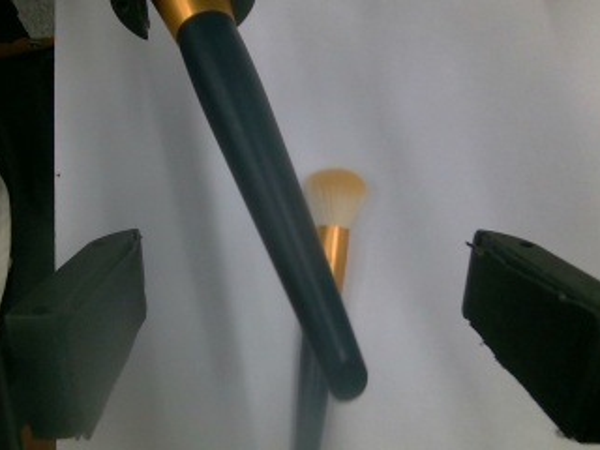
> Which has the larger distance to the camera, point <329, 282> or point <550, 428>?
Point <550, 428>.
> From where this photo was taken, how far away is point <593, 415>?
7 cm.
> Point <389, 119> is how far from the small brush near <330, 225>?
8 cm.
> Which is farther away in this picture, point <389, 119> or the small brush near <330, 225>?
Point <389, 119>.
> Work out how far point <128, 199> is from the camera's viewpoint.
22 cm.
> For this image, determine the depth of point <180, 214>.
22 cm.
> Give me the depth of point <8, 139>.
30 cm.
